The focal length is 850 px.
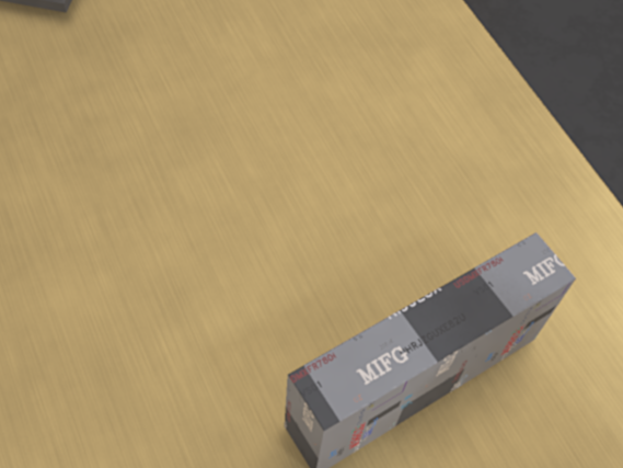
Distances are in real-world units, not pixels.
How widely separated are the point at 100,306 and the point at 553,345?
0.303 metres

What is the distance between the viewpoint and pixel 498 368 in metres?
0.557

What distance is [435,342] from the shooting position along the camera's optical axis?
1.530 feet

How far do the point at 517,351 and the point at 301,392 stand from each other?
183mm

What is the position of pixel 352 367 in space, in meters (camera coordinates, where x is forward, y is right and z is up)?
(0.457, 0.022, -0.072)

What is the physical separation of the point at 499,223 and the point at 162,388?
0.264m

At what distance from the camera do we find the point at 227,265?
0.586 metres

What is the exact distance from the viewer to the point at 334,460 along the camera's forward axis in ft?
1.679

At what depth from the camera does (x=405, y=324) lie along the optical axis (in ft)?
1.545

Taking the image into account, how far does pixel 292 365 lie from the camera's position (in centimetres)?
55.2

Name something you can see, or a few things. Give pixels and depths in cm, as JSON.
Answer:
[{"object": "box", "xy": [422, 352], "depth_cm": 46.3}]

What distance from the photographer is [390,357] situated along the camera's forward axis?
461mm

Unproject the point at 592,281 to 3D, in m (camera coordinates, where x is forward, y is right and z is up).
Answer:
(0.594, 0.196, -0.033)

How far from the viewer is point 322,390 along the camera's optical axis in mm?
449
